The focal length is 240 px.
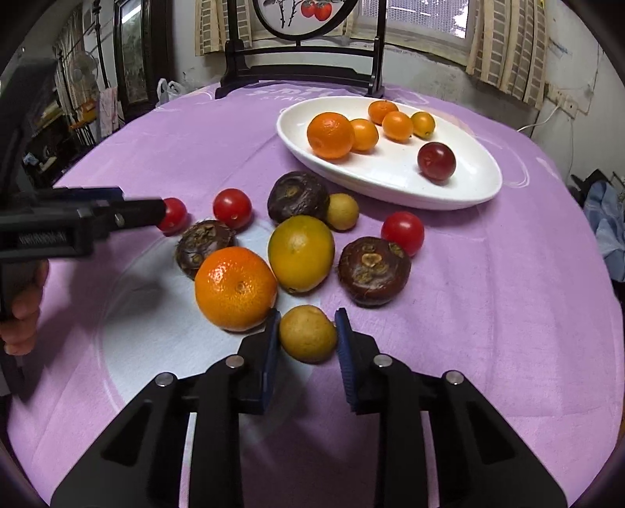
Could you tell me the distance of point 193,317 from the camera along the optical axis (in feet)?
0.418

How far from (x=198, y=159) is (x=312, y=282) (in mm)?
209

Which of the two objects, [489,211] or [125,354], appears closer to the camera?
[125,354]

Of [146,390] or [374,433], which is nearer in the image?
[146,390]

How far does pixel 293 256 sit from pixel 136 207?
0.311ft

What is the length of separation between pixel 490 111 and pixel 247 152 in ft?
3.516

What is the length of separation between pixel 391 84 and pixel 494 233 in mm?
502

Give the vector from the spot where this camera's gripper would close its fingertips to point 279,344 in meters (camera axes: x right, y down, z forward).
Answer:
(-0.016, 0.007, -0.016)

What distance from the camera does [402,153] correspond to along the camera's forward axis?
0.792 ft

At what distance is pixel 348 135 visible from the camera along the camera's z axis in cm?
19.4

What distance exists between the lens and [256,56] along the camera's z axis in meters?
0.896

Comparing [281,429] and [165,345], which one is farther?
[165,345]

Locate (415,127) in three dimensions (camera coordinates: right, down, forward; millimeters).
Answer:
(142, -171, 266)

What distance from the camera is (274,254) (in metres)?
0.126

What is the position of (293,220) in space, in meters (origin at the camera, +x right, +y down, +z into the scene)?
(-0.009, -0.019, 0.129)

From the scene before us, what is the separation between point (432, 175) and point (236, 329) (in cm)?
20.9

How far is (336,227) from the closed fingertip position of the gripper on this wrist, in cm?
7.0

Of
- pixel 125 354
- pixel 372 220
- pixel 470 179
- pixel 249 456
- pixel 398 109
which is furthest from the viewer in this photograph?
pixel 398 109

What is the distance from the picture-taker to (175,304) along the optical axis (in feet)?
0.431

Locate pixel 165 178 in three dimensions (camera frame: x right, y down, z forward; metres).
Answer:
(-0.156, -0.083, 0.216)

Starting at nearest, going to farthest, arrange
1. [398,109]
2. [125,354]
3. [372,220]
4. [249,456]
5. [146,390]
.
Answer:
[146,390] → [249,456] → [125,354] → [372,220] → [398,109]

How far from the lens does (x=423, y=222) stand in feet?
0.582

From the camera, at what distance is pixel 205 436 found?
42 millimetres

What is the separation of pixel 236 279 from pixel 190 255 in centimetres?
4.8

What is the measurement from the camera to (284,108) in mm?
327

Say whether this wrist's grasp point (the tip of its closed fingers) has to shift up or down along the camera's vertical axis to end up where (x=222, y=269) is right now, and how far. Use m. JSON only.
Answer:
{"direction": "up", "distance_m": 0.030}

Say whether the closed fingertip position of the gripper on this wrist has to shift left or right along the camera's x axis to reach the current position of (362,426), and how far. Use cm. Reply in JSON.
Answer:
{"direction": "right", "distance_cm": 2.4}
